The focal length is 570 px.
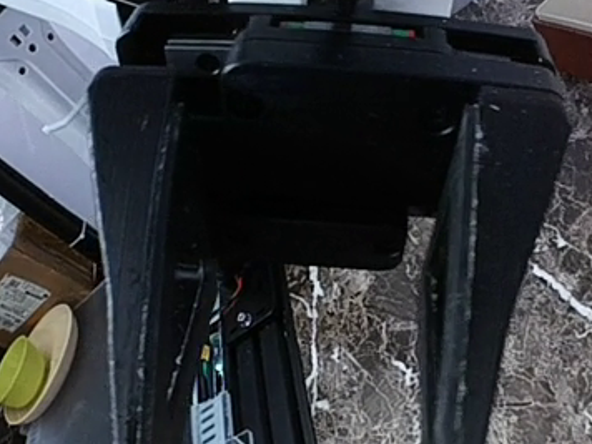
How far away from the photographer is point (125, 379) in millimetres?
90

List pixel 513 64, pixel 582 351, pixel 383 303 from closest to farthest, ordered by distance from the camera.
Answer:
pixel 513 64
pixel 582 351
pixel 383 303

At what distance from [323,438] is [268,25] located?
332 millimetres

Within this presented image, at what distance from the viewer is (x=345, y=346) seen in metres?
0.426

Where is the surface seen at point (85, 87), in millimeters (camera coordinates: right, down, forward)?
(-163, -103, 412)

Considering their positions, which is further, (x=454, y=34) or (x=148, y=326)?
(x=454, y=34)

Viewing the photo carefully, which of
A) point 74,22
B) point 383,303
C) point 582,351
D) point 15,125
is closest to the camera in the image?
point 74,22

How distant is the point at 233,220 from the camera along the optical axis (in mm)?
147

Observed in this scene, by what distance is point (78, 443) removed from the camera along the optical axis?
610 mm

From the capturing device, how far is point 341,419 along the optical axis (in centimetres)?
38.6

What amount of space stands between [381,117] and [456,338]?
0.050 meters

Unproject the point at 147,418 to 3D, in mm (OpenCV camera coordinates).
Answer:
(-25, 32, 87)

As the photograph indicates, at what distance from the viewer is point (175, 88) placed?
0.108 metres

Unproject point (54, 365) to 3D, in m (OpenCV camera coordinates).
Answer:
(-0.362, 0.206, 0.777)

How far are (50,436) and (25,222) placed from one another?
30.5 centimetres

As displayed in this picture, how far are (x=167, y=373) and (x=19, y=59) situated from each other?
35.9 centimetres

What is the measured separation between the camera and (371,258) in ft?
0.500

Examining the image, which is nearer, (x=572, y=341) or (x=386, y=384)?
(x=572, y=341)

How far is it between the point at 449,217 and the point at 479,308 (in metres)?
0.019

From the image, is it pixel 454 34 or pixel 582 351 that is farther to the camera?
pixel 582 351

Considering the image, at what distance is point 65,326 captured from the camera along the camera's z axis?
79.4 cm

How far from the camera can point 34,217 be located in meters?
0.747

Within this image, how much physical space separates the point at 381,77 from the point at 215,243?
2.34 inches
